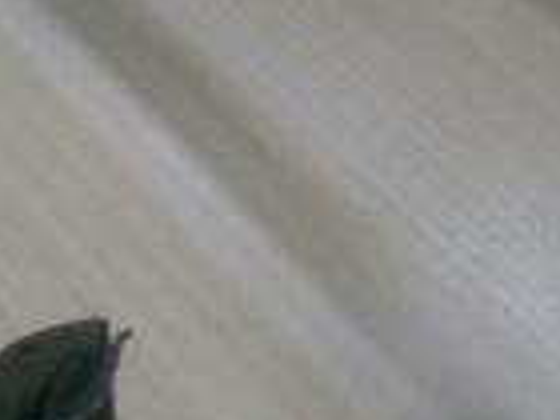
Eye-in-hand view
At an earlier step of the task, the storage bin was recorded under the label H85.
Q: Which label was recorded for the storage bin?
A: The storage bin was recorded under the label H85.
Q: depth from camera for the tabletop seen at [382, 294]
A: ~15.4 centimeters
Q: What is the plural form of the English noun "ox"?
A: The plural form of "ox" is "oxen".
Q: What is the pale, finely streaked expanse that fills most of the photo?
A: A wood-look surface
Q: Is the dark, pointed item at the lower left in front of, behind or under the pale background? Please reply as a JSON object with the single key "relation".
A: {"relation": "in front of"}
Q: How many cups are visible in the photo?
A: No cups
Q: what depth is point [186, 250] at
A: ~16.3 centimeters
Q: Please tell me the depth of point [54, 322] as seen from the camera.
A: ~16.2 centimeters
